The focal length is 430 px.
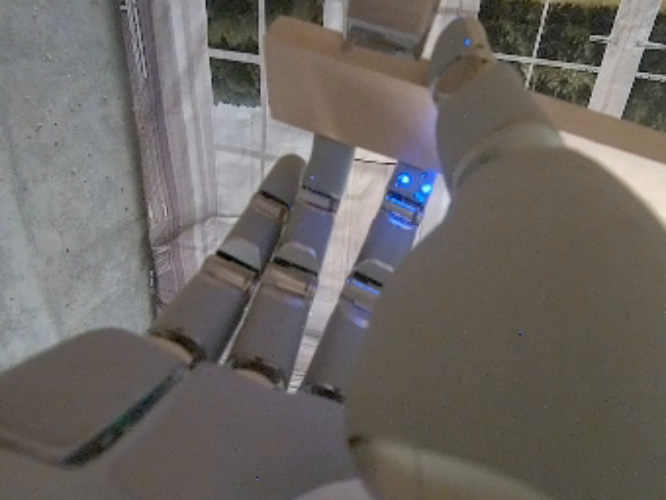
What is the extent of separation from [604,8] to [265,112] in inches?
17.43

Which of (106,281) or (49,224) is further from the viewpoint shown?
(106,281)

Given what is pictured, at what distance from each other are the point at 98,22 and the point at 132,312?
1.501 ft

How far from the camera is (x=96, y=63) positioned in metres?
0.695

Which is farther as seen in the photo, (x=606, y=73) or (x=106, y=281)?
(x=106, y=281)

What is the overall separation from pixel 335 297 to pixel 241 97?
1.057 ft

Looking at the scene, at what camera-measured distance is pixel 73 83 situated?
2.160 ft

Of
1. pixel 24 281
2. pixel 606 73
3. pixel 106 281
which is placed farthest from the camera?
pixel 106 281

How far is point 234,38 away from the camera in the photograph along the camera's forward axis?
0.633 m

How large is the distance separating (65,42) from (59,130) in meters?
0.107

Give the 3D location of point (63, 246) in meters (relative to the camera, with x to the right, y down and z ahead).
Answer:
(-0.397, -0.002, 0.682)

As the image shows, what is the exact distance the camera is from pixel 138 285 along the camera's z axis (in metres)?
0.872

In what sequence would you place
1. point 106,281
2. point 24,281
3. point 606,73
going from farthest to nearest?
point 106,281 > point 24,281 > point 606,73

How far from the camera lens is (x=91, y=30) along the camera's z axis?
67.6cm

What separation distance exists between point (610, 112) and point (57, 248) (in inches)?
30.47

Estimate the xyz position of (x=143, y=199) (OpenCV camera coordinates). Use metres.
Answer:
(-0.347, -0.083, 0.849)

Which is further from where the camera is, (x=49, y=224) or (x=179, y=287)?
(x=179, y=287)

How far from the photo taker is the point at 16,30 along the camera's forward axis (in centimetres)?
56.9

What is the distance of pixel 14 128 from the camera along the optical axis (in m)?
0.582

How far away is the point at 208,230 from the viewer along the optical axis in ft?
2.524

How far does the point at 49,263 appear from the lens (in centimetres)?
66.2

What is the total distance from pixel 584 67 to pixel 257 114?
1.433 feet

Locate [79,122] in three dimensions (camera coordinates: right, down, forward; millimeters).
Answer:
(-366, -168, 681)
